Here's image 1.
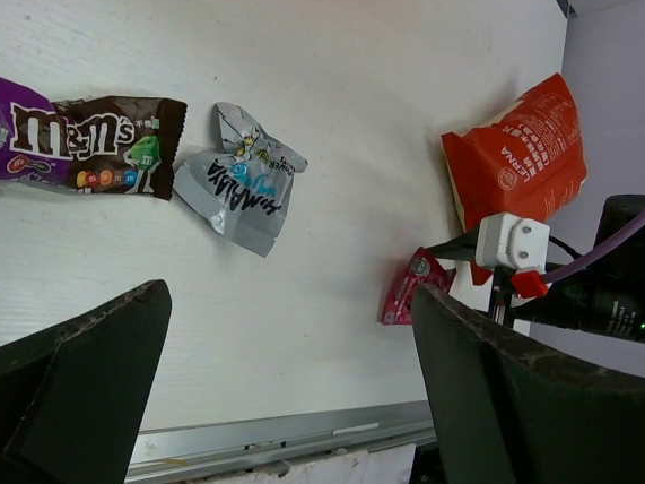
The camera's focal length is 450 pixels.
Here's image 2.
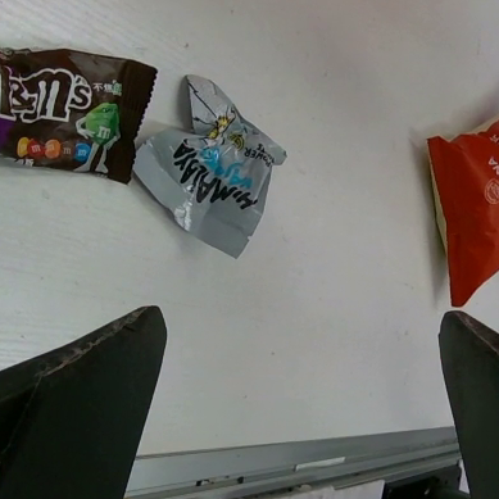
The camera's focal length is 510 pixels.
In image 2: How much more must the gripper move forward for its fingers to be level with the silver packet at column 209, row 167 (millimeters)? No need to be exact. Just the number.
150
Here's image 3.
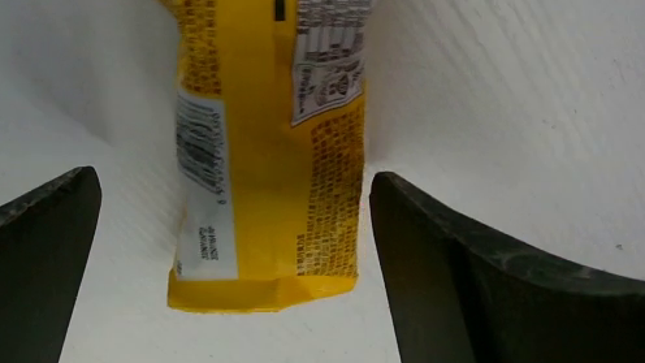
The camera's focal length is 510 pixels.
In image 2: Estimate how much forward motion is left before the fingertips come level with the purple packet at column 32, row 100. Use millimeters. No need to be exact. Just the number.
104
